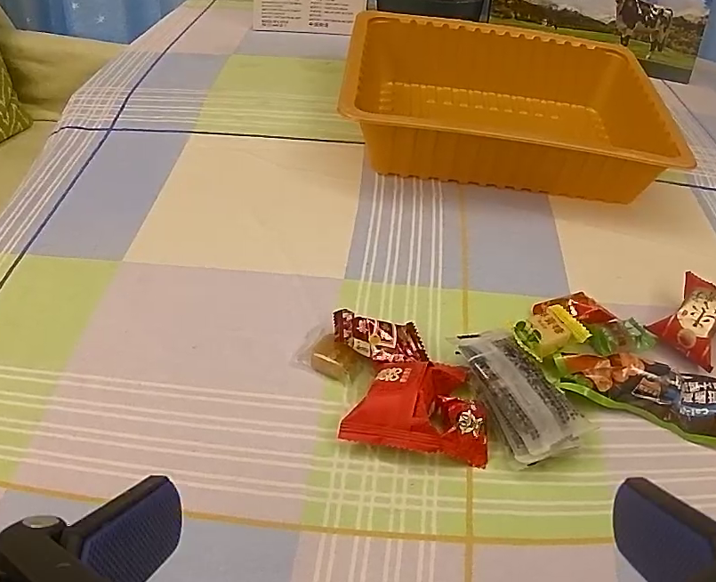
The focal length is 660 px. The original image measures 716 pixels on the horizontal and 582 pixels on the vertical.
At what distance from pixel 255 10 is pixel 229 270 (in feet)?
1.462

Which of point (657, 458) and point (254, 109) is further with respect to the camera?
point (254, 109)

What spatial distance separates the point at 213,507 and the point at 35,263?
0.744 ft

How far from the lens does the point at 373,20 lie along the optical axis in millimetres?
591

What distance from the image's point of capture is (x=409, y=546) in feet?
0.933

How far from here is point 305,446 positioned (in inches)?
12.74

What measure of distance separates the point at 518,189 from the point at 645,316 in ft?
0.505

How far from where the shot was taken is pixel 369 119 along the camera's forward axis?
452mm

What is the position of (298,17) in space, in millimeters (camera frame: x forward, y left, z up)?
(738, 73, 323)

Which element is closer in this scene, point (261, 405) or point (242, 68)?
point (261, 405)

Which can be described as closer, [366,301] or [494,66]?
[366,301]

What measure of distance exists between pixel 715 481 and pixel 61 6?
146.6cm

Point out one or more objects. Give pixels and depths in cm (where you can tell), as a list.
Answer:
- green pouch [674, 395]: 33.5 cm
- red candy [696, 317]: 37.1 cm
- clear dark-printed sachet [527, 400]
- red packet [416, 417]: 31.1 cm
- empty orange tray [510, 150]: 46.9 cm

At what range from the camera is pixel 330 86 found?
24.76 inches

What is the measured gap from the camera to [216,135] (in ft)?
1.801

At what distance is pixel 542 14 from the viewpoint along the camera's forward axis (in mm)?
716

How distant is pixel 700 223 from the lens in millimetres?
505

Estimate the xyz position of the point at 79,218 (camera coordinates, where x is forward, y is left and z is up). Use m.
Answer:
(0.452, 0.203, 0.054)
